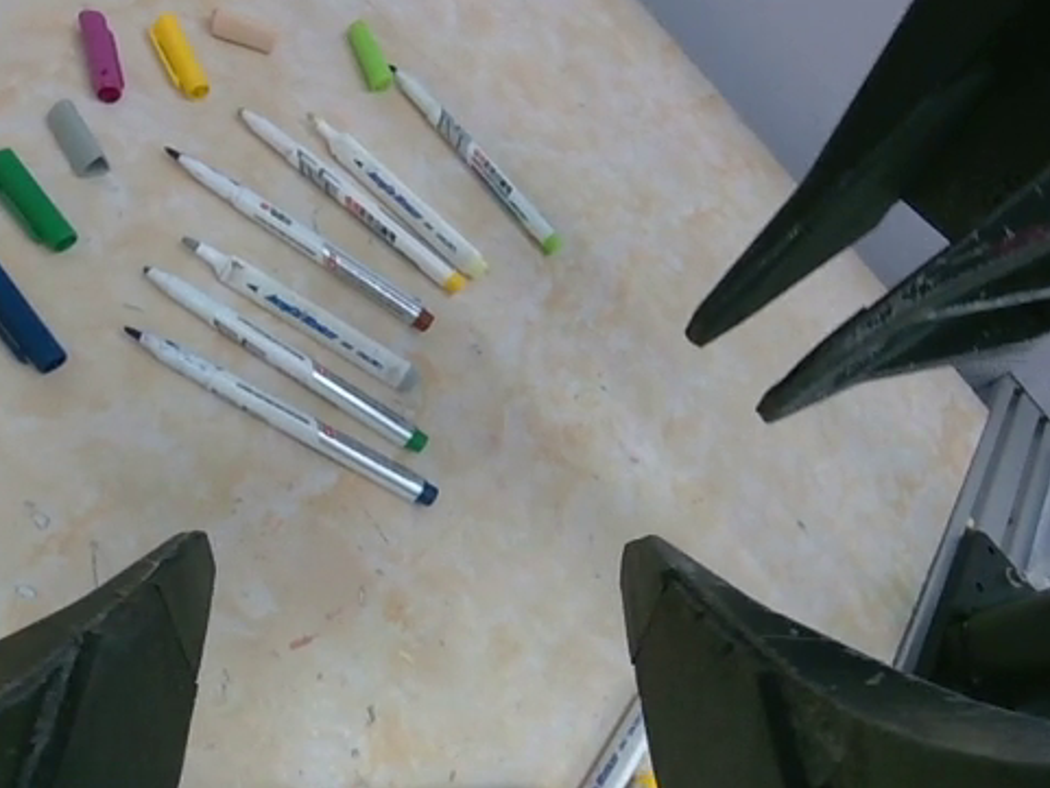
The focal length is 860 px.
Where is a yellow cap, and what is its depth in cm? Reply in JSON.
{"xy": [173, 49], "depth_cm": 38.0}
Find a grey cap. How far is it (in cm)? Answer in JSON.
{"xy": [70, 132], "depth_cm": 33.5}
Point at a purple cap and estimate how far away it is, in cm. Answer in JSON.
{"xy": [101, 49], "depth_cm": 35.9}
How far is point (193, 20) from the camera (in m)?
0.41
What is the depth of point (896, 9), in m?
0.60
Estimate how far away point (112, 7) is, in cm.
38.5
